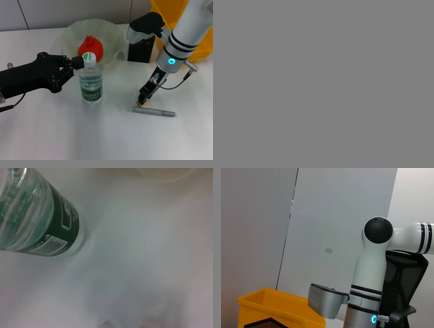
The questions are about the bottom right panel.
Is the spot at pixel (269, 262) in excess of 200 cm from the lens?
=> No
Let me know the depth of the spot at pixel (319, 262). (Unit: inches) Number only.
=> 34.0
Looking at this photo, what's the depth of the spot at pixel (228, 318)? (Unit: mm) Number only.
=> 624
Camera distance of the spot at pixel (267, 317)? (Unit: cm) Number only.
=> 50.4
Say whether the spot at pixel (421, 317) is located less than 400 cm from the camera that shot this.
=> Yes
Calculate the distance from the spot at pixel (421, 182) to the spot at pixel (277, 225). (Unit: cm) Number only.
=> 195.7
